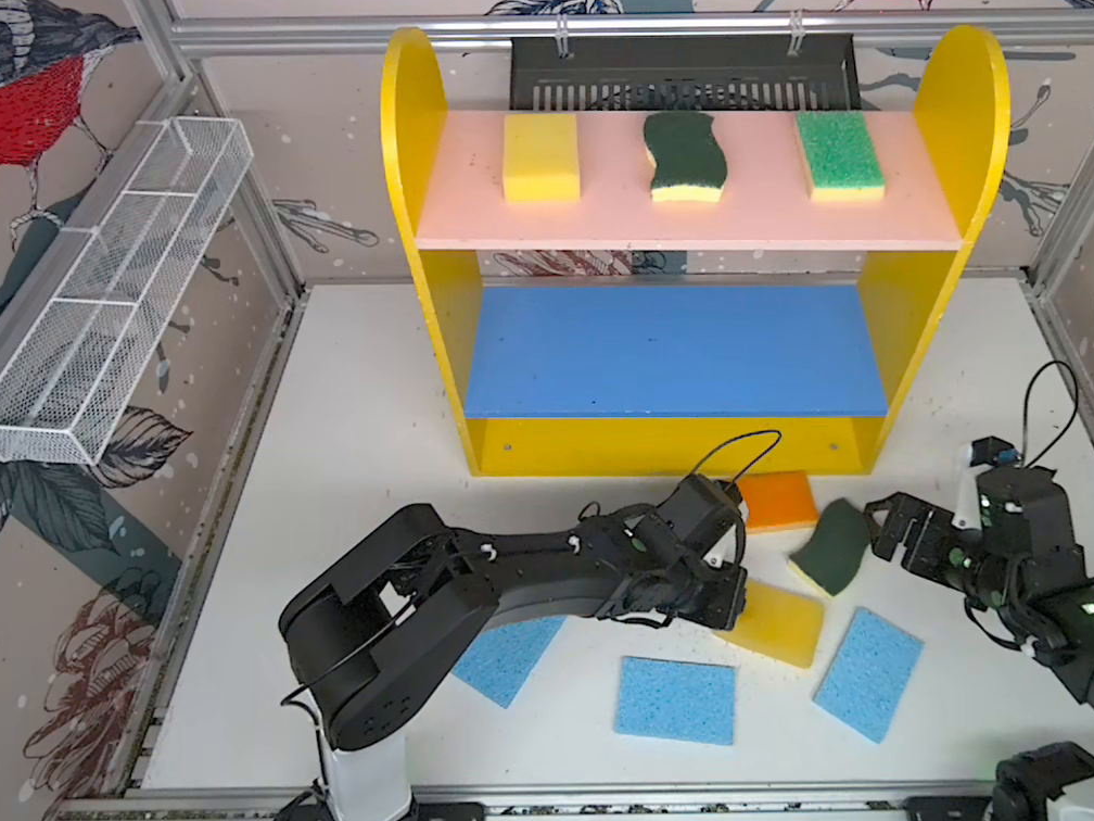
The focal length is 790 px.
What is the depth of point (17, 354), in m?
0.678
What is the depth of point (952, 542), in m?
0.721
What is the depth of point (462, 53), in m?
1.001
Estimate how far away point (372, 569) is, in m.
0.501
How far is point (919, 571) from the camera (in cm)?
73.3
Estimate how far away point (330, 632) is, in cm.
48.6
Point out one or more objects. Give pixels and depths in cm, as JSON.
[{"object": "plain yellow sponge", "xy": [541, 155], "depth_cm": 73.5}, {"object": "bright green flat sponge", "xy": [838, 150], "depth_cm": 75.2}, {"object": "black perforated metal tray", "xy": [724, 74], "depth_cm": 108.6}, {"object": "yellow shelf unit", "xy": [536, 379], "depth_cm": 93.2}, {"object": "horizontal aluminium frame bar", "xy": [181, 25], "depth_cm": 93.5}, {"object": "white wire mesh basket", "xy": [71, 374], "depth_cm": 72.6}]
